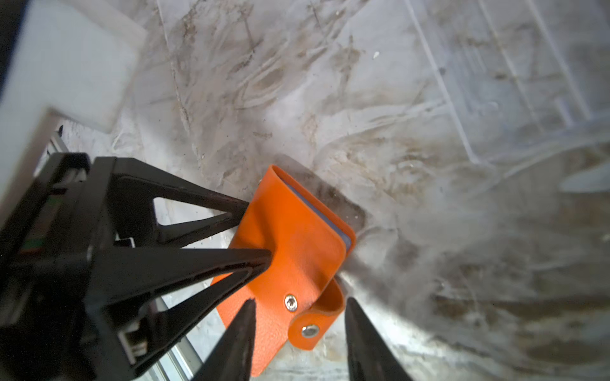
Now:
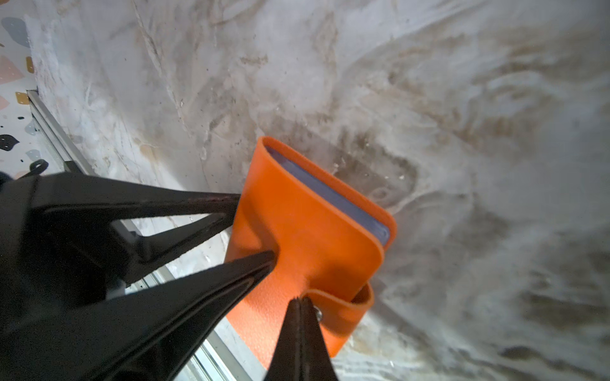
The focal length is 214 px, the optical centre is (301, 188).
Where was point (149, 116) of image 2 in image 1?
[172, 163]
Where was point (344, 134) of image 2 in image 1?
[320, 187]
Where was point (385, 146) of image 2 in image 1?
[346, 196]
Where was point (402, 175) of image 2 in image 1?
[356, 215]
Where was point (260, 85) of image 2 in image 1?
[265, 150]
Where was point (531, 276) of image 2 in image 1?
[434, 282]
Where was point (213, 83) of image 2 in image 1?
[231, 145]
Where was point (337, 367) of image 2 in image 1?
[313, 378]
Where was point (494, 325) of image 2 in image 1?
[418, 322]
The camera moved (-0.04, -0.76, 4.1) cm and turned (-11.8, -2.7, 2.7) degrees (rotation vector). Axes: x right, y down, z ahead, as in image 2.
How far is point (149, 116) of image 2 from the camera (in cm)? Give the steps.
Match in image 1: (172, 163)
Lens distortion: small
Corrected for the turn = (172, 163) rotated by (11.8, 2.7, -2.7) degrees = (178, 124)
Shift in x = 178 - 149 = 29 px
Pixels from centre = 178 - 301 = -123 px
Depth = (focal length × move right - pixels from centre × move ahead) / shift = (214 × (-0.04) - (-123) × 4.1) / 29 = (-8.56 - (-504.3)) / 29 = 495.74 / 29 = 17.1 cm
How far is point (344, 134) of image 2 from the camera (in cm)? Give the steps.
Match in image 1: (320, 187)
Lens distortion: small
Corrected for the turn = (320, 187) rotated by (11.8, 2.7, -2.7) degrees = (330, 141)
Shift in x = 330 - 344 = -14 px
Pixels from centre = 330 - 301 = 29 px
Depth = (focal length × move right - pixels from centre × move ahead) / shift = (214 × (-0.04) - 29 × 4.1) / (-14) = (-8.56 - 118.9) / (-14) = -127.46 / (-14) = 9.1 cm
